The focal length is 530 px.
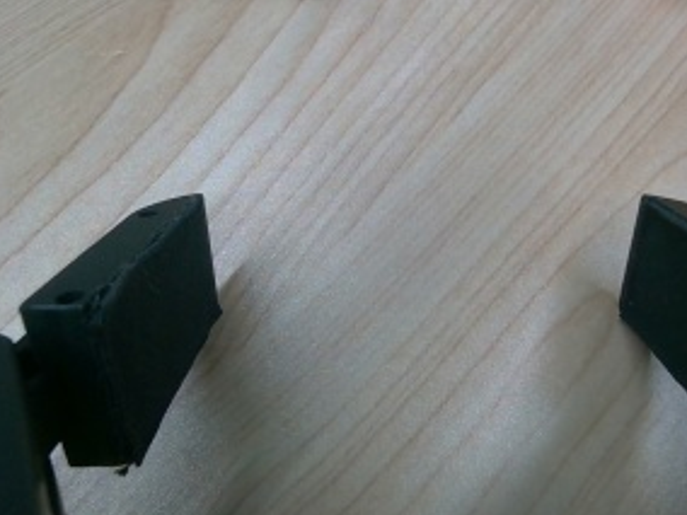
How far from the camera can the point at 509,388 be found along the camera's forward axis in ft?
0.31

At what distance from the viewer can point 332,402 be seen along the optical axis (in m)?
0.10

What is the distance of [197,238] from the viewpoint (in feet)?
0.27

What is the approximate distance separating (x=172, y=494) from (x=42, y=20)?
0.12 m

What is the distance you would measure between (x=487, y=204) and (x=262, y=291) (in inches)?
1.94

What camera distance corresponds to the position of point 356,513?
0.09m

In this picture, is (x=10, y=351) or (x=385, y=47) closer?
(x=10, y=351)

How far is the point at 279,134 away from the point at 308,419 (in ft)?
0.20

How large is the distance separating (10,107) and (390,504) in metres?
0.12

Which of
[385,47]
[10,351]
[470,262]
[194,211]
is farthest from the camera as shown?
[385,47]

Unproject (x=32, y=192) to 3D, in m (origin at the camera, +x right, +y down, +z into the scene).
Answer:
(-0.065, -0.014, 0.116)

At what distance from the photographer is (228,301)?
104 mm

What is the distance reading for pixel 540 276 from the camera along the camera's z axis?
102 millimetres

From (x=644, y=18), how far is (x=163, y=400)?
139mm

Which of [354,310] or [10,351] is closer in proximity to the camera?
[10,351]

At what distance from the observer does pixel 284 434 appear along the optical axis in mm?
94

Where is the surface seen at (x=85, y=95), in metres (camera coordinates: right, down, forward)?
(-0.059, -0.037, 0.125)

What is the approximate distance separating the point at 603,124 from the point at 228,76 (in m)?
0.09

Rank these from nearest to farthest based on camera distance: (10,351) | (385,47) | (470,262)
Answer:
(10,351)
(470,262)
(385,47)

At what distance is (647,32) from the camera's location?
4.87 inches

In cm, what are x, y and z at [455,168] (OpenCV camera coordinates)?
(2.4, -1.9, 11.2)

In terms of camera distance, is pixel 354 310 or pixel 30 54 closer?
pixel 354 310

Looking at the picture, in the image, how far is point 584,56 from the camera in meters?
0.12
